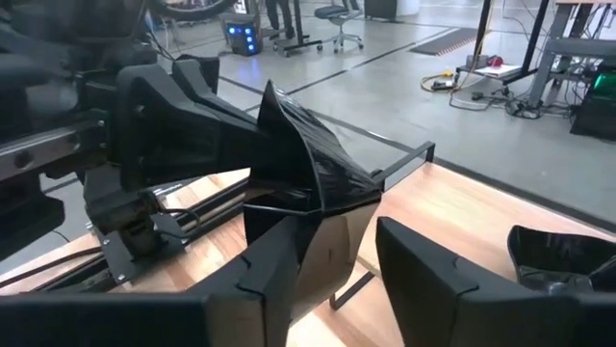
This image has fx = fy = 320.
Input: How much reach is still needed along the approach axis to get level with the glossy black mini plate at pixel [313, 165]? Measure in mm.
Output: 15 mm.
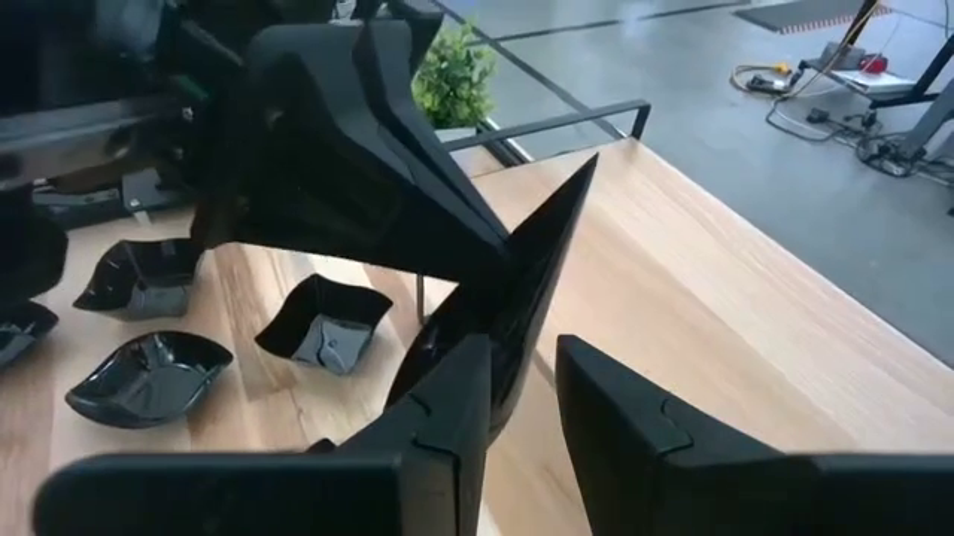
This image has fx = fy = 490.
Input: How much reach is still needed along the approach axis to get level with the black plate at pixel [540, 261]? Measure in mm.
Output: 12 mm.
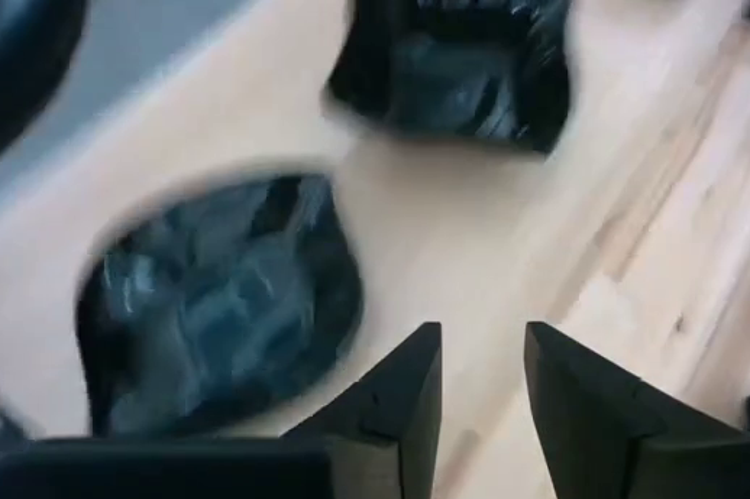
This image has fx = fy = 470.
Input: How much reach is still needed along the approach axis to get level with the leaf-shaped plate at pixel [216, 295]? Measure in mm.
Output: 41 mm.
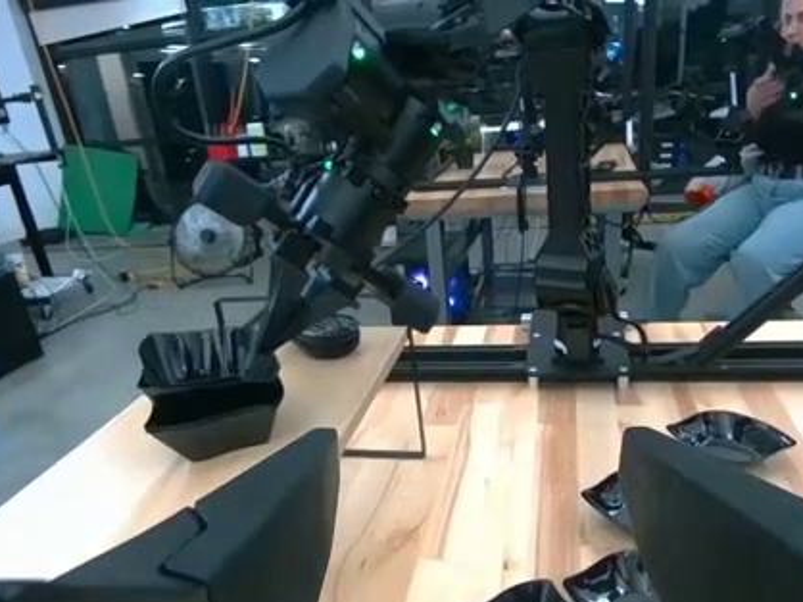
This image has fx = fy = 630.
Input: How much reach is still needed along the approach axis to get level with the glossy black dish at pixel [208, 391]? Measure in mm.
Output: 288 mm.
